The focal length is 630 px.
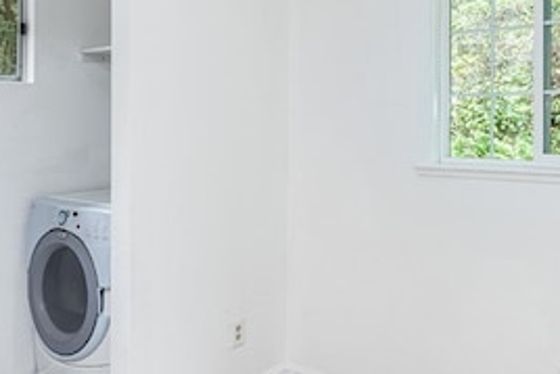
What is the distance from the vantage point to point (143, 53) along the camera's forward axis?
2.41 m

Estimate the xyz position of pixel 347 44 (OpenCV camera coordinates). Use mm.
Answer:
(315, -652, 2795)

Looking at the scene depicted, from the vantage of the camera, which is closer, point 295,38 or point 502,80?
point 502,80

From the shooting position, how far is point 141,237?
8.14 ft

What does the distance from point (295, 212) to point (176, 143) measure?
79 centimetres

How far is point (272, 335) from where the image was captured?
3137 mm

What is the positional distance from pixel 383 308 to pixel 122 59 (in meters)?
1.51

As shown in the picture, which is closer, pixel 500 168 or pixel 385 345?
pixel 500 168

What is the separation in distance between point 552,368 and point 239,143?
1558 mm

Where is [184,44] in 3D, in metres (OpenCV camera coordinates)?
(-0.38, -0.58, 2.55)

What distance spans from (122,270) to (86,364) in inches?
21.9

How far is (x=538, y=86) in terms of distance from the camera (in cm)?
230

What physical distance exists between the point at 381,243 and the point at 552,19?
1179 mm

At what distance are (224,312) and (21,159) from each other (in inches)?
45.9

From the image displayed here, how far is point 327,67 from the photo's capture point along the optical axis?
2.89 meters

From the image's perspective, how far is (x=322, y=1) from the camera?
288 cm

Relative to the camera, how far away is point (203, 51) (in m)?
2.63

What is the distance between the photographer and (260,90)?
9.60ft

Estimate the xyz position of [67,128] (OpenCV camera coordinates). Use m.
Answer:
(-1.02, -0.30, 3.18)

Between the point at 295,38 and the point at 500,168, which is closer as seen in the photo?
the point at 500,168

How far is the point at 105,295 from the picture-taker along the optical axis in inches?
104
